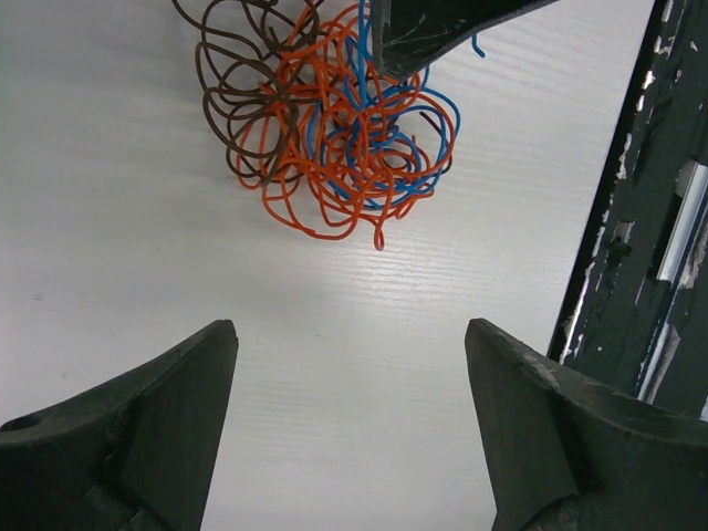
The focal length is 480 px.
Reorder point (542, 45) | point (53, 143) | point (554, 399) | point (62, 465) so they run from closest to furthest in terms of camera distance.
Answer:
point (62, 465) → point (554, 399) → point (53, 143) → point (542, 45)

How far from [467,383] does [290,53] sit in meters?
0.205

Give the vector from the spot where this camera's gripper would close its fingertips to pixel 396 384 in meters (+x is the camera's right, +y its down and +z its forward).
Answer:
(0.026, 0.050, 0.130)

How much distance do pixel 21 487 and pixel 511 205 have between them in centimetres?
24.7

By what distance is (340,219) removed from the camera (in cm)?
24.7

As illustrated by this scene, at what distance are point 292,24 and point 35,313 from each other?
0.187 metres

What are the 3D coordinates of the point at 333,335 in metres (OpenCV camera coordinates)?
(-0.011, 0.039, 0.264)

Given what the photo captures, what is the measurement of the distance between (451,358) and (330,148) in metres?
0.140

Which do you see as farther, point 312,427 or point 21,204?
point 312,427

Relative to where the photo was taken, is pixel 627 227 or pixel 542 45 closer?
pixel 542 45

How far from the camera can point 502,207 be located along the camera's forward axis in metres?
0.259

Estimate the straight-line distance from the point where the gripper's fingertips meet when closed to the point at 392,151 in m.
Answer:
0.116

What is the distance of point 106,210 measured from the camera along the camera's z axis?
0.227 meters

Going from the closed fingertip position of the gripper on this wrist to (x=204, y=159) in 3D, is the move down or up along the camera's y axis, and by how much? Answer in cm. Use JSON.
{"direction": "up", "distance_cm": 6.9}

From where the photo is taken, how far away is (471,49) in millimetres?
233

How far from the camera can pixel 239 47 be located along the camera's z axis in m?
0.217

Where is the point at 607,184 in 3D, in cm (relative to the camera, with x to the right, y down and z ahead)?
(14.2, -4.5, 26.5)

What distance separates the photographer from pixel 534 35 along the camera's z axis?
0.236 m

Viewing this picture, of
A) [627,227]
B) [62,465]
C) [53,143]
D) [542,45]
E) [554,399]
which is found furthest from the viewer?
[627,227]

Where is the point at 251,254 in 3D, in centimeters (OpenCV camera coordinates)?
(-5.2, -0.5, 24.4)

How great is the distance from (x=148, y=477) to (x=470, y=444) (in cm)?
25.2

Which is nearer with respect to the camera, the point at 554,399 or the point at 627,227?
the point at 554,399

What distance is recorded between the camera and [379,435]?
287 millimetres

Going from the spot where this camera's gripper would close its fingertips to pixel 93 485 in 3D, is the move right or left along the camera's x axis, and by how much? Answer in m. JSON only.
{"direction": "left", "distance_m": 0.036}

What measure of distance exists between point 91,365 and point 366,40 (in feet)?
0.698

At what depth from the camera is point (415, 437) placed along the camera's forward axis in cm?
29.1

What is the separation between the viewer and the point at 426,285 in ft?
0.868
